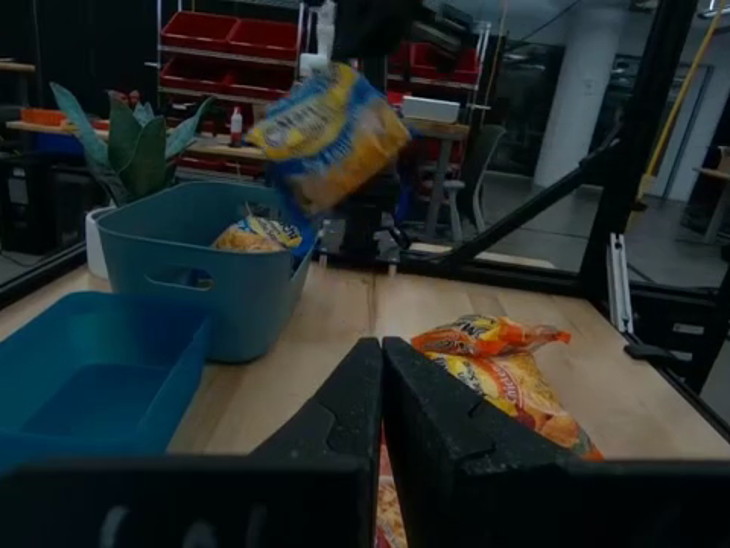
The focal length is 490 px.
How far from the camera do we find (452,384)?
8.0cm

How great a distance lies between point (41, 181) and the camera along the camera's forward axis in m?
2.70

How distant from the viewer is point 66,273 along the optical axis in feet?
2.02

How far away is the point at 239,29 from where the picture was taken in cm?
335.2

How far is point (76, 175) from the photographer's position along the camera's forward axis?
8.837 feet

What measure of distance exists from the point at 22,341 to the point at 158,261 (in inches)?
4.62

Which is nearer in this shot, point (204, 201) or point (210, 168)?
point (204, 201)

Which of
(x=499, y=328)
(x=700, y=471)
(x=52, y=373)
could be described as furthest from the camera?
(x=499, y=328)

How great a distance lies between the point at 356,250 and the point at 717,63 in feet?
17.20

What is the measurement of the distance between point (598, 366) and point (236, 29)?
137.36 inches

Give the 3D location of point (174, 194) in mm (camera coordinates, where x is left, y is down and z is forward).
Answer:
(226, -95, 572)

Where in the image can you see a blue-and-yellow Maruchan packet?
(332, 136)

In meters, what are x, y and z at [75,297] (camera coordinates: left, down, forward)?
(0.245, 0.020, 0.403)

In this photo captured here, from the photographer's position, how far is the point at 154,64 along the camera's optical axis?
11.079 ft

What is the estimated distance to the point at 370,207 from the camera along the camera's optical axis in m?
0.76

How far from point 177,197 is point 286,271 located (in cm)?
21.7

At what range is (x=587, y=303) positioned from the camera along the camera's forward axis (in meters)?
0.78

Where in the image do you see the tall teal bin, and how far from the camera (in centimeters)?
[210,261], 41.0 centimeters

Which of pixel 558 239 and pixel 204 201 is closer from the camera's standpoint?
pixel 204 201
